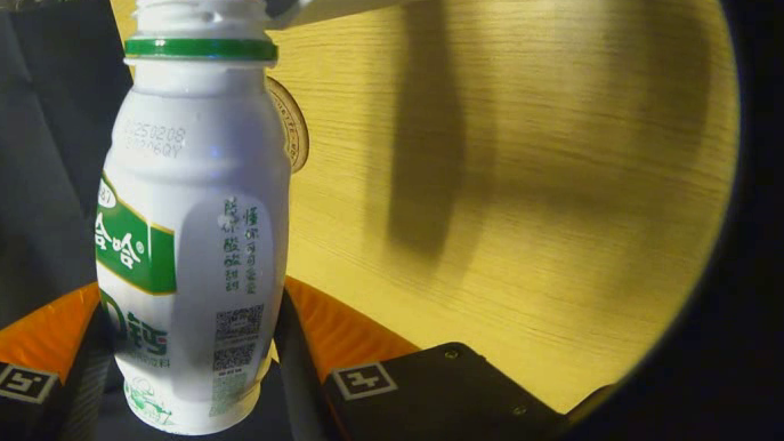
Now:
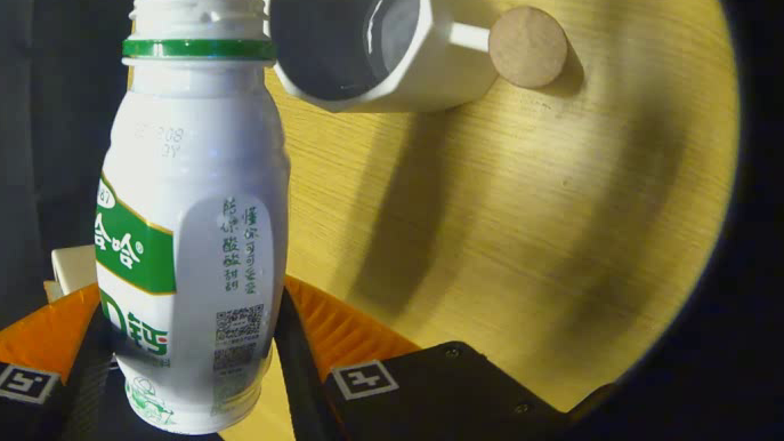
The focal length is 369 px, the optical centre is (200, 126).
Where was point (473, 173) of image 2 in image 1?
[490, 57]
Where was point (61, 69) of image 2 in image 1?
[67, 91]
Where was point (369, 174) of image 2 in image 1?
[387, 92]
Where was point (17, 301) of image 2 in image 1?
hidden
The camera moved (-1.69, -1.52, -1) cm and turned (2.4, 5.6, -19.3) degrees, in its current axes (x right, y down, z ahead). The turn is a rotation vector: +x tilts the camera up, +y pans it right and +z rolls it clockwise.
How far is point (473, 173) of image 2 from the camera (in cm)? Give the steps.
Match in image 1: (490, 57)
Lens distortion: too large to triangulate
Depth by eye ≈ 15.6 cm
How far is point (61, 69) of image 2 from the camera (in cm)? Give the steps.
Match in image 1: (67, 91)
Lens distortion: too large to triangulate
Depth by eye ≈ 67.8 cm
